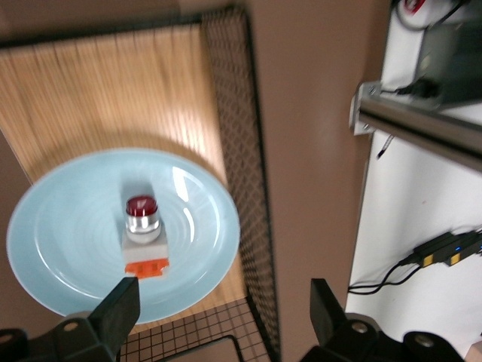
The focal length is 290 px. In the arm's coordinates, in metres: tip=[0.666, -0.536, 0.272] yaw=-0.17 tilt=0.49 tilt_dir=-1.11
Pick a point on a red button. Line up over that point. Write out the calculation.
Red button: pixel (143, 205)
Spot straight below the gripper: (192, 197)
Gap right in the picture ≈ -0.042 m
Gap up in the picture ≈ 0.003 m
Picture right, in the arm's axes = (cos(yaw), sin(yaw)) = (cos(-0.17), sin(-0.17)) = (0.986, -0.169)
Picture up, in the arm's axes = (-sin(yaw), cos(yaw)) = (0.169, 0.986)
Move = gap right × picture right + gap up × picture up = -0.042 × (0.986, -0.169) + 0.003 × (0.169, 0.986) = (-0.041, 0.010) m
New position = tip + move = (0.666, -0.536) + (-0.041, 0.010) = (0.625, -0.526) m
Length of the move = √((-0.041)² + 0.010²) = 0.042 m
Lined up already (within 0.02 m)? 0.042 ≥ 0.02, so no
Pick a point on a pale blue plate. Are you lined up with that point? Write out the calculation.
Pale blue plate: pixel (65, 225)
Spot straight below the gripper: (192, 197)
Gap right in the picture ≈ -0.108 m
Gap up in the picture ≈ -0.011 m
Picture right, in the arm's axes = (cos(yaw), sin(yaw)) = (cos(-0.17), sin(-0.17)) = (0.986, -0.169)
Picture up, in the arm's axes = (-sin(yaw), cos(yaw)) = (0.169, 0.986)
Move = gap right × picture right + gap up × picture up = -0.108 × (0.986, -0.169) + (-0.011) × (0.169, 0.986) = (-0.108, 0.007) m
New position = tip + move = (0.666, -0.536) + (-0.108, 0.007) = (0.558, -0.529) m
Length of the move = √((-0.108)² + 0.007²) = 0.108 m
Lined up (within 0.02 m)? 0.108 ≥ 0.02, so no
